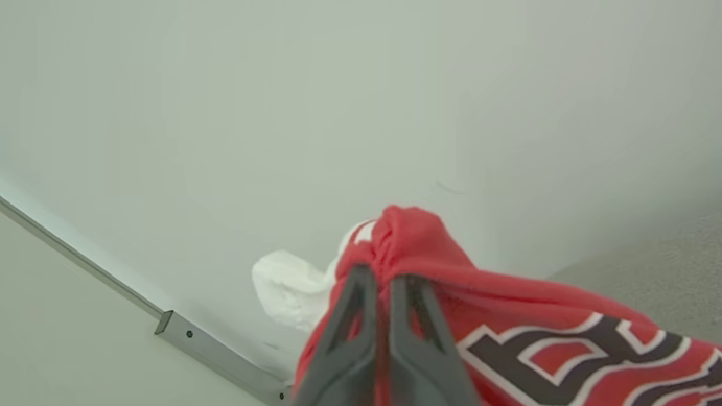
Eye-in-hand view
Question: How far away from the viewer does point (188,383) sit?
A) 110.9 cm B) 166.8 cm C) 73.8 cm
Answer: C

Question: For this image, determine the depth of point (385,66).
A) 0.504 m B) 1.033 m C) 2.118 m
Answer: A

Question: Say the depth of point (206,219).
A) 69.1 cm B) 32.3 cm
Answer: A

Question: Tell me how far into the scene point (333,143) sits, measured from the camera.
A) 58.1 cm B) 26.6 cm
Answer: A

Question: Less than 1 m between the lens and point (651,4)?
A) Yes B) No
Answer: A

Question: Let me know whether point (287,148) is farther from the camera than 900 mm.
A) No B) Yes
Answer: A

